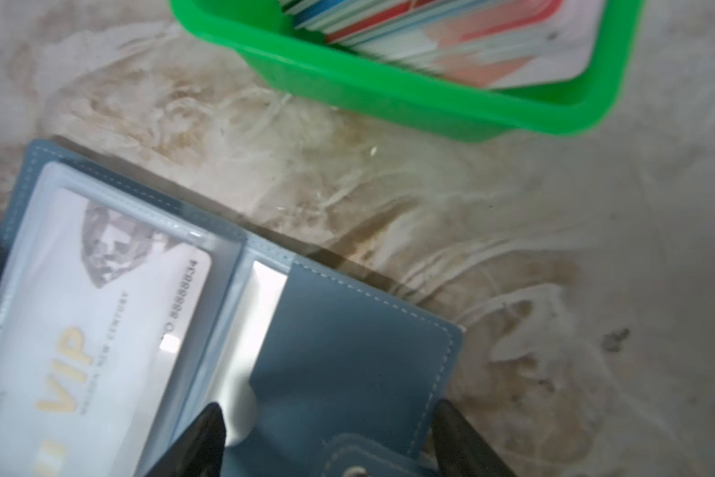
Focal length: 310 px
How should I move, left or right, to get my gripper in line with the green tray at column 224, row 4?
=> Left.
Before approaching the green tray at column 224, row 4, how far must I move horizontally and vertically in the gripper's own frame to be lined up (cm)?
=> 3 cm to the left / 10 cm up.
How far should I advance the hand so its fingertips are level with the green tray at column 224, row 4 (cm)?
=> Around 3 cm.
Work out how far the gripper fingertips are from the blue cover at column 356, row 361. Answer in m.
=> Around 0.02 m.
